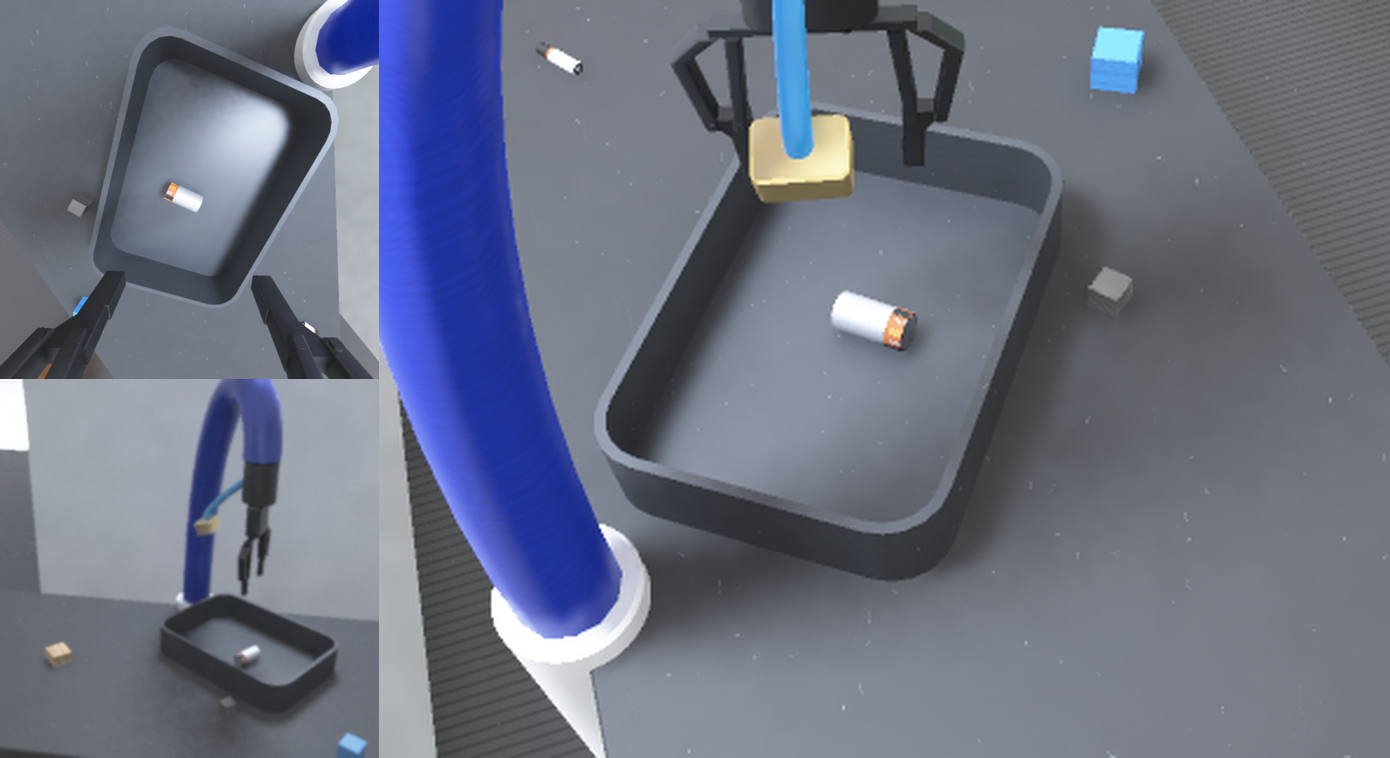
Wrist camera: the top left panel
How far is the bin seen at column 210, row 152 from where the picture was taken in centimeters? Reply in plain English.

The scene depth at the bin seen at column 210, row 152 is 24.9 cm.

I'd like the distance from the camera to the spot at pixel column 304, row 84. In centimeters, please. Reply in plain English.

From the viewpoint of this photo, the spot at pixel column 304, row 84 is 17.3 cm away.

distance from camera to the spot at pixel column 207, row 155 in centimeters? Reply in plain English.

In camera coordinates, the spot at pixel column 207, row 155 has a depth of 25.0 cm.

